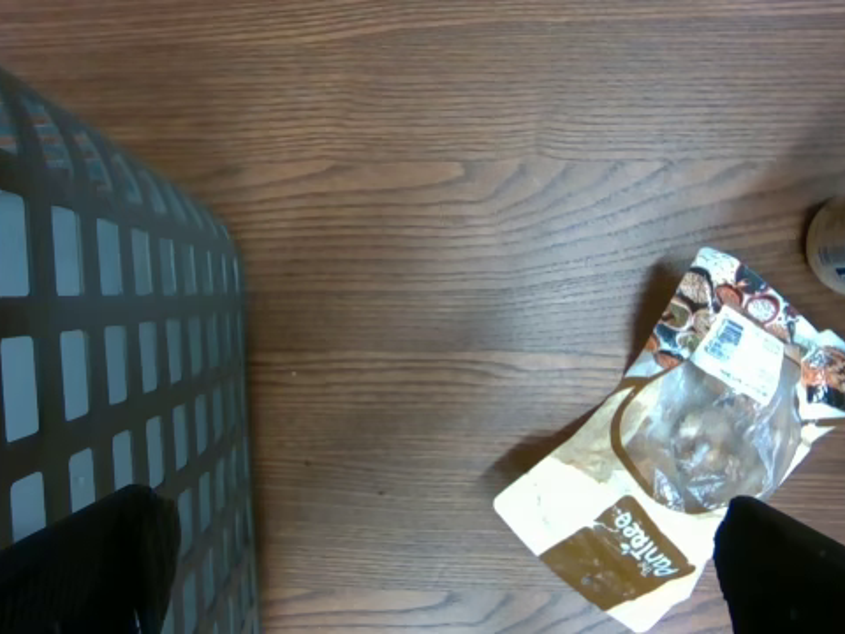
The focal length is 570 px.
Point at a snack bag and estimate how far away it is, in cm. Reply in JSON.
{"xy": [706, 428], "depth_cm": 34.1}
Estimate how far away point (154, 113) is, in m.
0.378
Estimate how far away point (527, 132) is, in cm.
36.8
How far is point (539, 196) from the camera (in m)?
0.369
